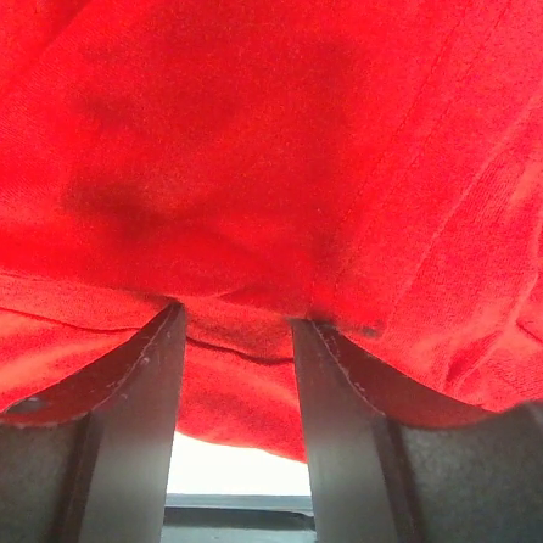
Should the end effector go left or right so it's aligned with the red cloth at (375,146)?
right
